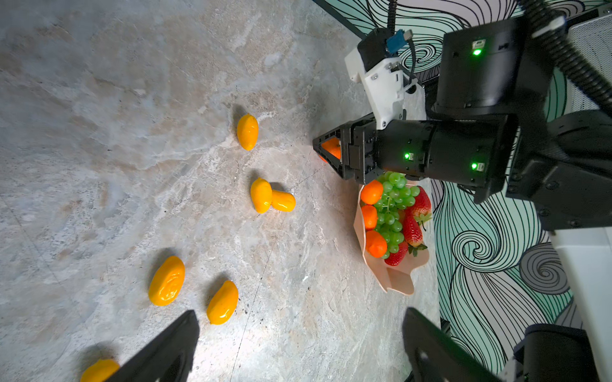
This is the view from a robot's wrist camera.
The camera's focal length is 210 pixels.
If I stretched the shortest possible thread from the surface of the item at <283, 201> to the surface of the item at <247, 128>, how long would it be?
2.2 inches.
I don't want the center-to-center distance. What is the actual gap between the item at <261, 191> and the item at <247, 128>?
1.3 inches.
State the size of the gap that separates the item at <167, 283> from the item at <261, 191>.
3.6 inches.
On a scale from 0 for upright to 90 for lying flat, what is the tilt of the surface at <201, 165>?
90 degrees.
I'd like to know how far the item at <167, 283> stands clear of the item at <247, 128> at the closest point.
4.9 inches.
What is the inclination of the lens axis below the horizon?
48 degrees.
